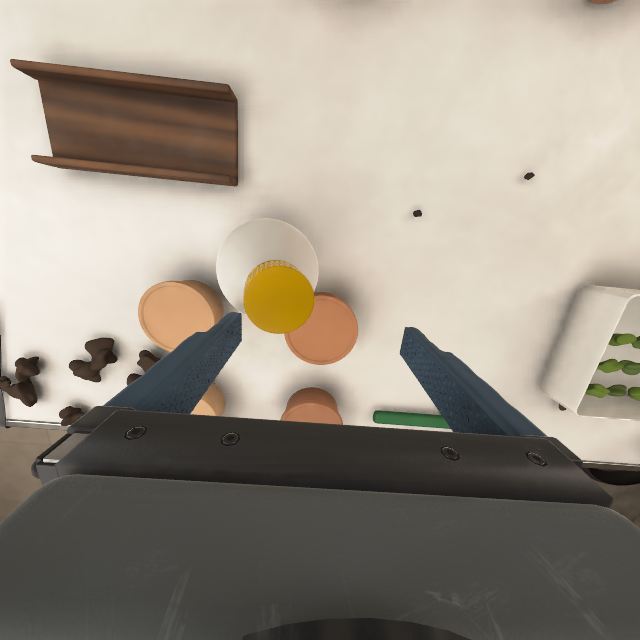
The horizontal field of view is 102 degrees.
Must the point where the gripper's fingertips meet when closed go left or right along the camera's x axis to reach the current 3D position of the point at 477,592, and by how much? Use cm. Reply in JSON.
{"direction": "right", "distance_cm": 2.3}

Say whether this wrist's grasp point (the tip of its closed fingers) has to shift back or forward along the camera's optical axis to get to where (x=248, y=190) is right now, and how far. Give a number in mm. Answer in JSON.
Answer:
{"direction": "forward", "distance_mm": 150}

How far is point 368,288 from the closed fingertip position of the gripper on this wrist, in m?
0.215

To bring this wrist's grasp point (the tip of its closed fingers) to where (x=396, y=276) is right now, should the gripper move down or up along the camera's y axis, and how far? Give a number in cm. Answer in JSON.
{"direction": "up", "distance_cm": 7.8}

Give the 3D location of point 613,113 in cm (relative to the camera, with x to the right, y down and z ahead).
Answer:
(37.7, -26.5, 33.2)

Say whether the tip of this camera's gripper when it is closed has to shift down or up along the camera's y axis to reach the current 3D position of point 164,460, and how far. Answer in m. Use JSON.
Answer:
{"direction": "down", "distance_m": 0.021}

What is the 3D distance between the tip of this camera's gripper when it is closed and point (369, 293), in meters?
0.216

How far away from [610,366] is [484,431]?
448 millimetres

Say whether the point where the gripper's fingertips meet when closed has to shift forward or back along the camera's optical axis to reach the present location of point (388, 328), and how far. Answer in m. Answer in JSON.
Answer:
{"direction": "forward", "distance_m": 0.214}

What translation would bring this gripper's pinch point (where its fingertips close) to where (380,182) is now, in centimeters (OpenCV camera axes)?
(8.1, -20.0, 14.8)

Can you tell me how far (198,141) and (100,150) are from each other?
128mm

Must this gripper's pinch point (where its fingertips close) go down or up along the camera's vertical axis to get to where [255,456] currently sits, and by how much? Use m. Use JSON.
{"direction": "down", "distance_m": 0.022}

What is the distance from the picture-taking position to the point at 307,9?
0.983ft

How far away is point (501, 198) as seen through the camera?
0.362 meters

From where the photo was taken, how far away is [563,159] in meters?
0.348

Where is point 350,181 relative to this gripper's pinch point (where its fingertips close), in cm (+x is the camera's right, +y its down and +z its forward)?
(4.0, -20.1, 14.7)

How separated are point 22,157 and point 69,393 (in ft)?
1.204

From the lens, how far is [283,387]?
0.455 meters

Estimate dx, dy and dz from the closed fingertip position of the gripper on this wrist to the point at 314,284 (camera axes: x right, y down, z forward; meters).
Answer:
(-0.007, -0.041, 0.009)

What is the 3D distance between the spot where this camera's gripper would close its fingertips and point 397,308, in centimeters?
23.8
